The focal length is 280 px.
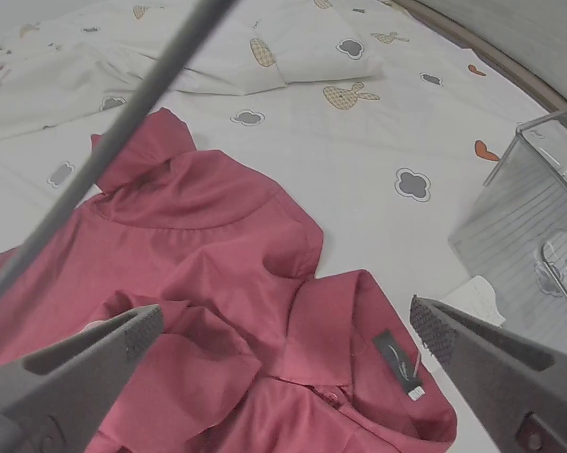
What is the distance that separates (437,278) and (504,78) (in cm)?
52.5

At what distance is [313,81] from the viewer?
399 mm

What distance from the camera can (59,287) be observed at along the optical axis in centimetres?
24.2

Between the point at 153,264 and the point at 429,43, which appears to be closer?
the point at 153,264

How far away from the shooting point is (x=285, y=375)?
0.20 m

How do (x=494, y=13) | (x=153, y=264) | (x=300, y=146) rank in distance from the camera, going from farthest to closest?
(x=494, y=13) > (x=300, y=146) > (x=153, y=264)

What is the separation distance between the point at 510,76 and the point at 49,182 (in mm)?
890

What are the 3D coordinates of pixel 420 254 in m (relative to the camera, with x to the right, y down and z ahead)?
(0.137, 0.032, 0.265)

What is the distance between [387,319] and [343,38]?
1.331 feet

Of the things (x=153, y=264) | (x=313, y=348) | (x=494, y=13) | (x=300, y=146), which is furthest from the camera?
(x=494, y=13)

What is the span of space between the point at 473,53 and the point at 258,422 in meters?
0.78

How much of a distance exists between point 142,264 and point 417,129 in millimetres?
382

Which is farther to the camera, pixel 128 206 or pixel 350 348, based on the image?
pixel 128 206

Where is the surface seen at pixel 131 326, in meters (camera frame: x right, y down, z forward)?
(-0.046, 0.032, 0.078)

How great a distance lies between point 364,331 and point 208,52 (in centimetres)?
42.3

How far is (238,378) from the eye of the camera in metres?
0.20

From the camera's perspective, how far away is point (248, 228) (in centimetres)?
27.0

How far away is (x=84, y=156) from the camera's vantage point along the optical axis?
0.34 m

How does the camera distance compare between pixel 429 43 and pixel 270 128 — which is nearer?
pixel 270 128

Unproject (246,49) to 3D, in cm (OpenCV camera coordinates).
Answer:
(-5.7, -25.9, 35.4)

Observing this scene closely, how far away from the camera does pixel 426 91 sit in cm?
40.0

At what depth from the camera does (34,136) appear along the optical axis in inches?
14.51

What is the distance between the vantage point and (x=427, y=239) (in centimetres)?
27.2
